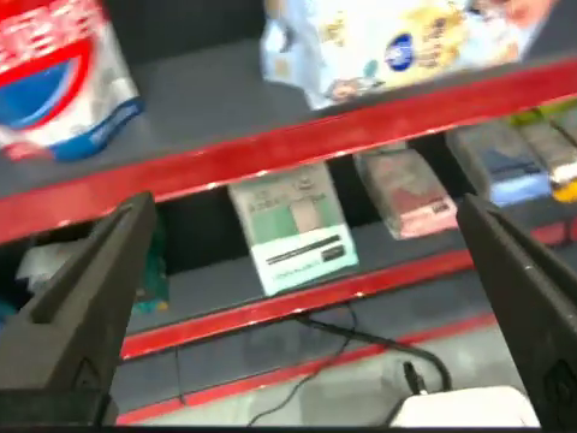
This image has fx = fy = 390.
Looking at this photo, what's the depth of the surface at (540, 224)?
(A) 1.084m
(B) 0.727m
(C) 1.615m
(B)
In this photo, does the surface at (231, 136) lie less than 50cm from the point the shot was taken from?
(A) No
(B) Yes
(B)
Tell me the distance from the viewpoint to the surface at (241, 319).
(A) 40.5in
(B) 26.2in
(B)
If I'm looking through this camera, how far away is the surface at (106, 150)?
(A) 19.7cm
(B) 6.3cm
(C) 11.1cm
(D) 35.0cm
(D)
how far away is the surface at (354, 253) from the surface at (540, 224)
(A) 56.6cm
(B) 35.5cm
(B)
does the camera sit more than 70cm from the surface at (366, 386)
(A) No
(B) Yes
(B)
